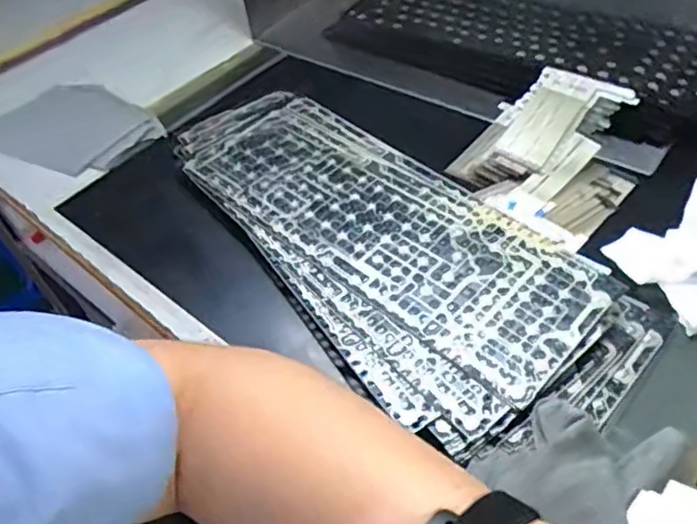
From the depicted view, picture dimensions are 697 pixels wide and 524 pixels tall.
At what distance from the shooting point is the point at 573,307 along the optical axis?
16.90 inches

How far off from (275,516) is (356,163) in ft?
1.112

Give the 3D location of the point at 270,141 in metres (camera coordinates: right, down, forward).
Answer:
(-0.072, -0.111, 0.586)

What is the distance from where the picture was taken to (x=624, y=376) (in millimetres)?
412

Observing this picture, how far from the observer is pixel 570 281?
0.443 m

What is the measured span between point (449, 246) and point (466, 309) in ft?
0.195

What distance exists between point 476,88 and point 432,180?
190 mm

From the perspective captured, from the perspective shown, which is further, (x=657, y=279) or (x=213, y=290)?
(x=213, y=290)

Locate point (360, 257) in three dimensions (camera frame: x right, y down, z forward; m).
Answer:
(0.009, -0.003, 0.483)

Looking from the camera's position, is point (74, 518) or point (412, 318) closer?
point (74, 518)

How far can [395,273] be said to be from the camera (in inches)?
18.55

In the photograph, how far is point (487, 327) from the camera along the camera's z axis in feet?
1.406

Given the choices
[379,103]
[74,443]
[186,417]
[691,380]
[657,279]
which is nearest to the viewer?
[74,443]

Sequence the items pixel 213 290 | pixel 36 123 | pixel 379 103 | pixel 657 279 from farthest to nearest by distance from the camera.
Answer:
pixel 379 103, pixel 36 123, pixel 213 290, pixel 657 279

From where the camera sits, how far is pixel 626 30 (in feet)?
2.017

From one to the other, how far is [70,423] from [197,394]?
70 millimetres

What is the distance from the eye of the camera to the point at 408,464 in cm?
28.5

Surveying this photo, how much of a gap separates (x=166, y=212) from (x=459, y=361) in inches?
11.63

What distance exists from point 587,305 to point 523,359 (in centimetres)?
6.2

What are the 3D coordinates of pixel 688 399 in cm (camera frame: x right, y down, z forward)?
(21.5, 8.7, 40.0)

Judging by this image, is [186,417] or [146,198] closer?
[186,417]

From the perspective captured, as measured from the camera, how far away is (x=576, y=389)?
407 mm

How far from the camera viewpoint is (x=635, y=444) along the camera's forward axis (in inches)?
14.90
